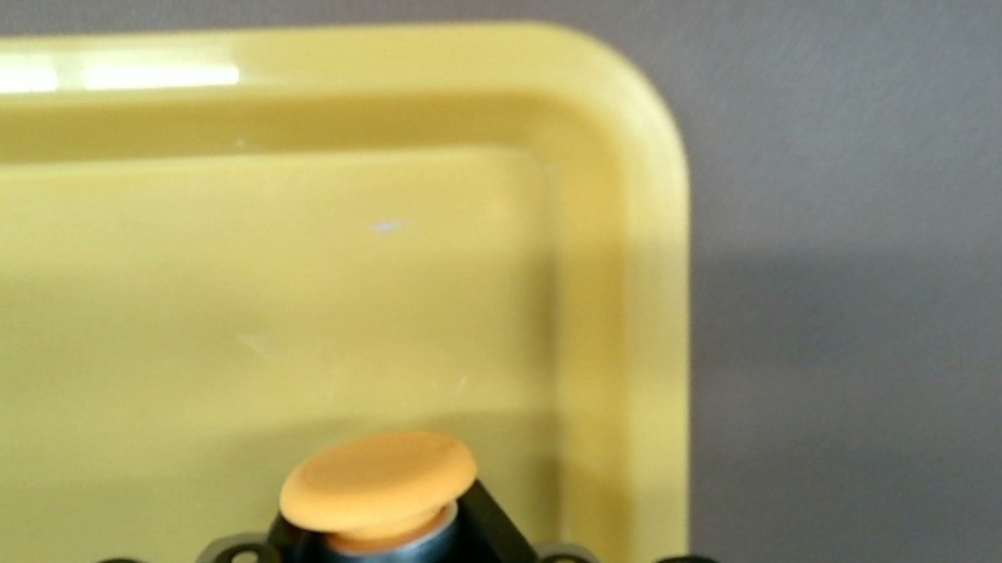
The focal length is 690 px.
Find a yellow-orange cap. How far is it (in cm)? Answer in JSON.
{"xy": [373, 491], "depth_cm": 12.6}
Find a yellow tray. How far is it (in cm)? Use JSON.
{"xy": [181, 262], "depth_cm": 17.2}
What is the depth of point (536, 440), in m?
0.18
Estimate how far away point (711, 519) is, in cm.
18.8
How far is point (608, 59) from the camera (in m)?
0.14
